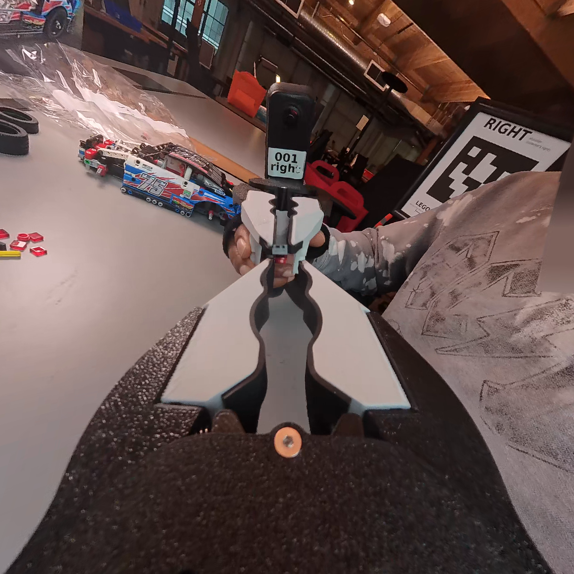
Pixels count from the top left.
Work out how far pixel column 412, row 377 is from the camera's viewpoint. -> 7.0 cm
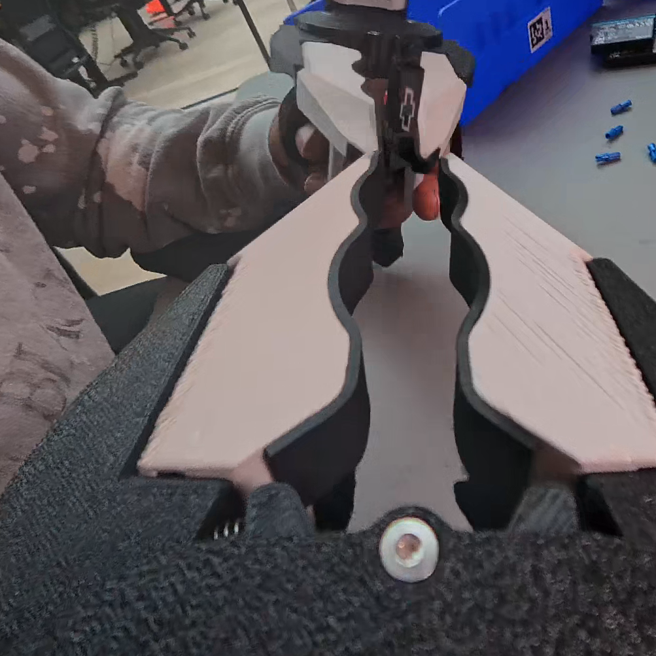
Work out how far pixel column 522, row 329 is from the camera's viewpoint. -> 8.0 cm
